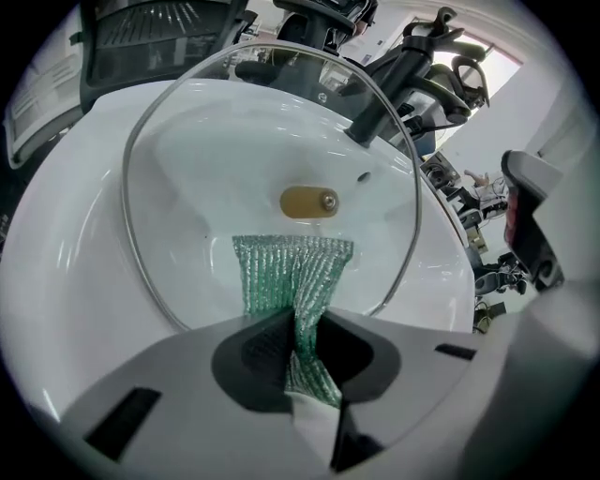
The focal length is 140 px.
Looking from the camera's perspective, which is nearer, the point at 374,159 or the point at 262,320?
the point at 262,320

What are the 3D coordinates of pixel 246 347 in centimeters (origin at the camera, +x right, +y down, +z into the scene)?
(-2.5, 5.1, 5.3)

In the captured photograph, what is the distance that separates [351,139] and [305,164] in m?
0.10

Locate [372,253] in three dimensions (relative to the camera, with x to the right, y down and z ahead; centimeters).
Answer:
(15.4, 3.3, 27.9)

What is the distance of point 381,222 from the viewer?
316 mm

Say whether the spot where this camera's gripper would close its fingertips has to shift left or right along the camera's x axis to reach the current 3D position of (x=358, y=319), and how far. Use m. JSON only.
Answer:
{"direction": "right", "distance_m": 0.028}

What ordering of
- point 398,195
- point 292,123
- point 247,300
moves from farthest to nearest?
point 398,195
point 292,123
point 247,300

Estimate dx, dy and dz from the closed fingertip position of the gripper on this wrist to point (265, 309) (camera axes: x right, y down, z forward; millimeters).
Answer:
(-33, 0, -14)

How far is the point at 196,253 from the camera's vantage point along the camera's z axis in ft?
0.41

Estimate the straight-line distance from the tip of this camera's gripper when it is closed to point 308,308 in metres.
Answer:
0.02

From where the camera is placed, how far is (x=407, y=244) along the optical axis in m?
0.31

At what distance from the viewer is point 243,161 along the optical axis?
0.11m

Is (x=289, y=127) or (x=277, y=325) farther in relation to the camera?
(x=289, y=127)

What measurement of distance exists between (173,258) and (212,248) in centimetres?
4.1

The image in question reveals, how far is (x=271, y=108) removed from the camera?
115 millimetres

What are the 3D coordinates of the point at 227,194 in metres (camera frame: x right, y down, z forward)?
(-0.071, -0.043, 0.125)

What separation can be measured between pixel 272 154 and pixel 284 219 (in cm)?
7.4

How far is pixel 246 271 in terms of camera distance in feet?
0.32

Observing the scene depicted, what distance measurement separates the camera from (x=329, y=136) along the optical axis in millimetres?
143

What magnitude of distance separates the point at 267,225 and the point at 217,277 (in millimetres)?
81

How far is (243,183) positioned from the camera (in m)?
0.12

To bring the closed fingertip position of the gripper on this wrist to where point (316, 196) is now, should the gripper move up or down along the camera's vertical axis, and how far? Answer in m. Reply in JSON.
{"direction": "up", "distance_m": 0.094}

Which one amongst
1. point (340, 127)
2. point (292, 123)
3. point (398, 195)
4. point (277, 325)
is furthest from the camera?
point (398, 195)

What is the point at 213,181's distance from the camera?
0.360ft

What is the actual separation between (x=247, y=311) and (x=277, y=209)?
10.6 cm

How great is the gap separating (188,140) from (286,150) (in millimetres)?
83
